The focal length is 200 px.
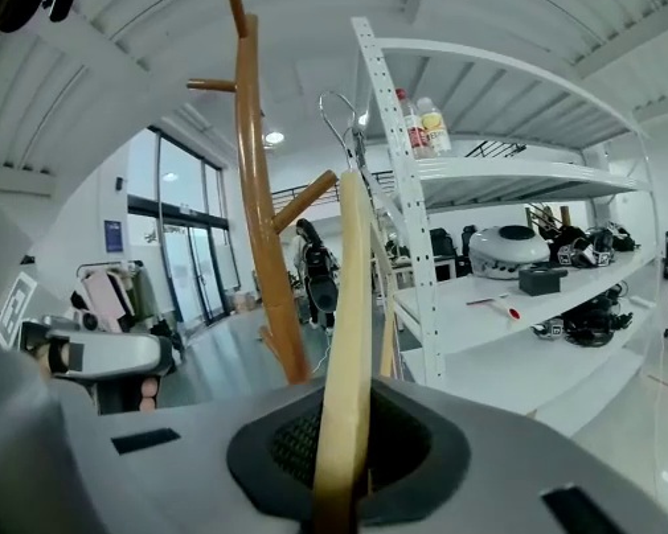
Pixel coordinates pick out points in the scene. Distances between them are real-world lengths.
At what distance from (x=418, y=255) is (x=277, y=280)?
32.4 cm

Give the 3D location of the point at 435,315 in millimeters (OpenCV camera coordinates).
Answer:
(237, 113, 422)

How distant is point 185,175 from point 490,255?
5.531m

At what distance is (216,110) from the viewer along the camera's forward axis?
10.915 feet

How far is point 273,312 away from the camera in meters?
0.210

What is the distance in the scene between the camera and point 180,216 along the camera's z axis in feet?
11.815

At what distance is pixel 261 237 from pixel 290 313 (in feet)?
0.288

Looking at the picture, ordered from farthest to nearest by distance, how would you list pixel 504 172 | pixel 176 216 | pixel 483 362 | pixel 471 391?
pixel 176 216 > pixel 483 362 > pixel 471 391 > pixel 504 172

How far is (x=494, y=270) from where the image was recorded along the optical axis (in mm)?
775

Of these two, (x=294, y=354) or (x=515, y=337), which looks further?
(x=515, y=337)

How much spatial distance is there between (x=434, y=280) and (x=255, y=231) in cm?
38.1

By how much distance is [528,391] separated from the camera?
0.473 meters

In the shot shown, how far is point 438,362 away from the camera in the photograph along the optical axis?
0.428m

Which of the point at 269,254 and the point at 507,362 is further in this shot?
the point at 507,362

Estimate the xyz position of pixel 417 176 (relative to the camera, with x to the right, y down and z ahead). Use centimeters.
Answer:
(18.2, -20.5, 40.0)

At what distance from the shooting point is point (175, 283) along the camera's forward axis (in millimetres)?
3429

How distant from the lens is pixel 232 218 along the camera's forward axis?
523.2cm

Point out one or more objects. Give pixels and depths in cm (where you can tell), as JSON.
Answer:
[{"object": "hanger", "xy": [351, 328]}, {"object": "rack", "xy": [257, 194], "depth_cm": 20.6}]
